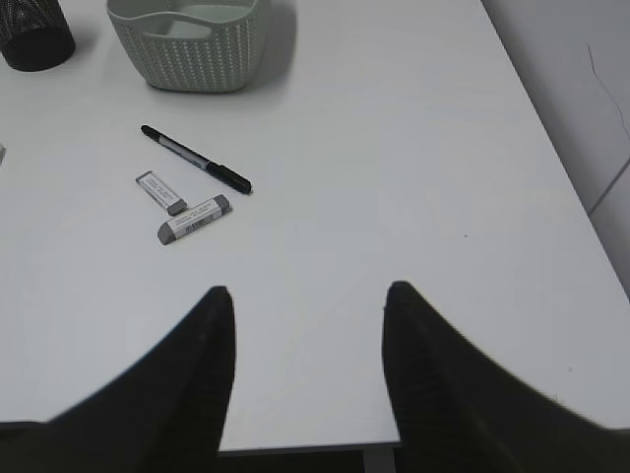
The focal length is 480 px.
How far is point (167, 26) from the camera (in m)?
0.597
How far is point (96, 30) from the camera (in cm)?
59.7
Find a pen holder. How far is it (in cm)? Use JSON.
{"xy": [35, 36], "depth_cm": 52.5}
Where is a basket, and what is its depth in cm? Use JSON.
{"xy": [184, 44], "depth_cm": 46.6}
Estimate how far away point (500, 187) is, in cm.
44.7
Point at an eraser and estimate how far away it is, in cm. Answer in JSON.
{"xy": [207, 212], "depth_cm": 41.5}
